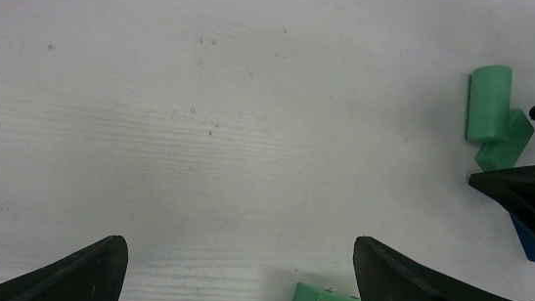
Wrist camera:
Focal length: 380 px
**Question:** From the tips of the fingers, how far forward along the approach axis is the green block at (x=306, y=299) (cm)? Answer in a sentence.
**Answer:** That'd be 4.0 centimeters.

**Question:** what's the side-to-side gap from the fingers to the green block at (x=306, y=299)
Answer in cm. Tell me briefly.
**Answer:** From here, 4.1 centimeters right.

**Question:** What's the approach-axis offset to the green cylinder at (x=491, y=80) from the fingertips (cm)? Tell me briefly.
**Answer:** About 19.6 centimeters, forward only.

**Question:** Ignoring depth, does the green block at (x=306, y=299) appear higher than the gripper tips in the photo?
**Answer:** No.

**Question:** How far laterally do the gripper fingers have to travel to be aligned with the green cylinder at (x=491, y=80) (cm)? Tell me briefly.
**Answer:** From here, 20.1 centimeters right.

